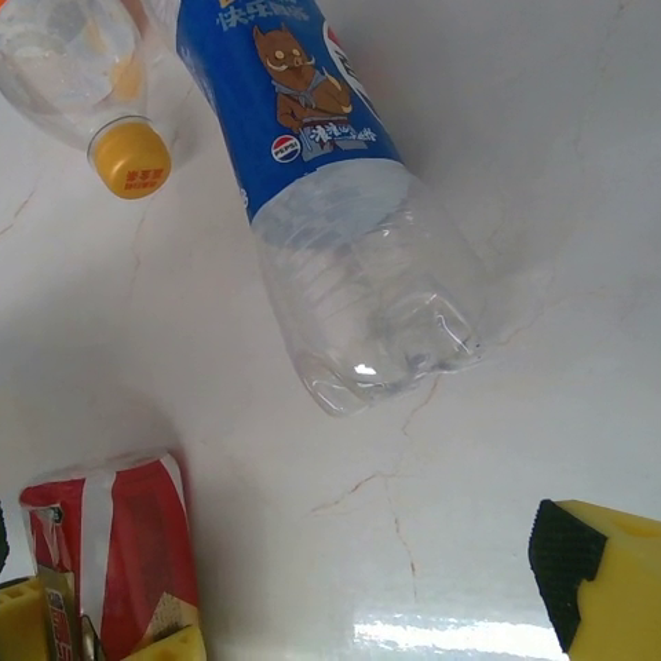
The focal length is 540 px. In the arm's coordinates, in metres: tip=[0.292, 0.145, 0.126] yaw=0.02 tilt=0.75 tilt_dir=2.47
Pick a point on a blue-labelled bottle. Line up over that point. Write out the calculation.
Blue-labelled bottle: pixel (332, 179)
Going straight down, the gripper lands at: (458, 425)
Error right in the image ≈ -0.018 m
Error up in the image ≈ 0.073 m
Image right, in the arm's axes = (cos(yaw), sin(yaw)) = (cos(0.02), sin(0.02)) = (1.000, 0.020)
Image up, in the arm's axes = (-sin(yaw), cos(yaw)) = (-0.020, 1.000)
Move = error right × image right + error up × image up = -0.018 × (1.000, 0.020) + 0.073 × (-0.020, 1.000) = (-0.019, 0.073) m
Goal = tip + move = (0.292, 0.145) + (-0.019, 0.073) = (0.273, 0.218) m
Length of the move = √((-0.019)² + 0.073²) = 0.075 m
Already lined up (within 0.02 m)? 0.075 ≥ 0.02, so no
